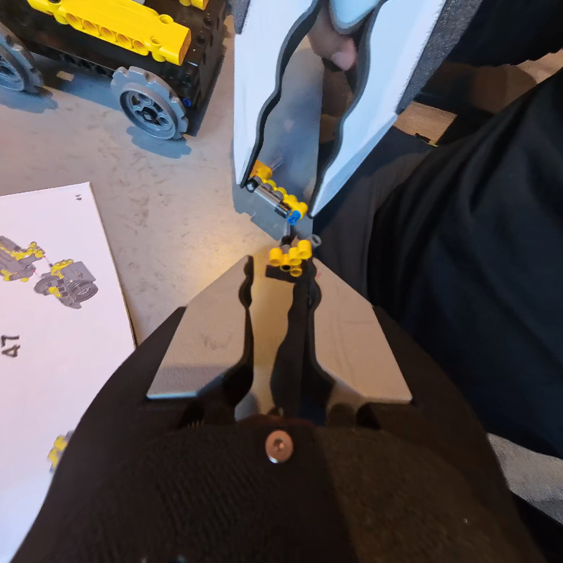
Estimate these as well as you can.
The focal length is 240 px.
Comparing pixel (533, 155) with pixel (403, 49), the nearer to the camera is pixel (403, 49).
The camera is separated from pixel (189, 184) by 15.6 cm.
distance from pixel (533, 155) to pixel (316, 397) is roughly 22.7 cm
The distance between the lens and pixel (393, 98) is 11.0 cm.
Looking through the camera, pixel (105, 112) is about 15.2 cm away.
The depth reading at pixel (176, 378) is 6.7 cm.
